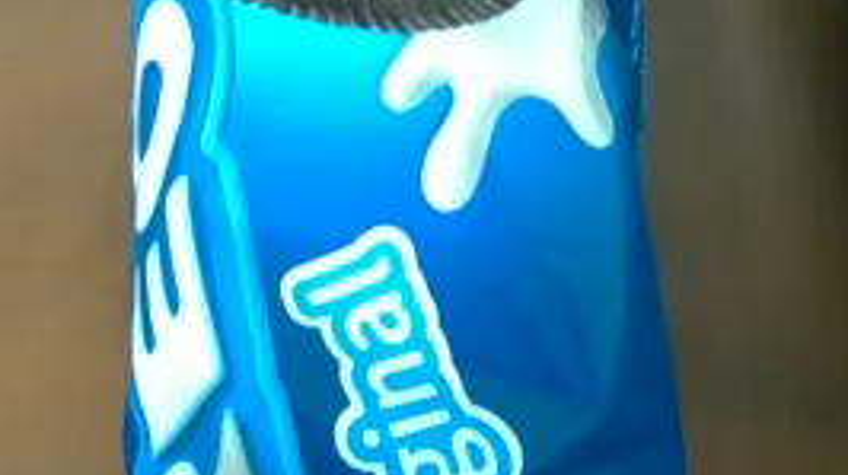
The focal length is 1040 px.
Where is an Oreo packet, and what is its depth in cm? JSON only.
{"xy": [406, 447], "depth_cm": 6.9}
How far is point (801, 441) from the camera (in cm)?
10.7
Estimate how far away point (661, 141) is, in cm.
11.2
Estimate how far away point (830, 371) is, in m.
0.108
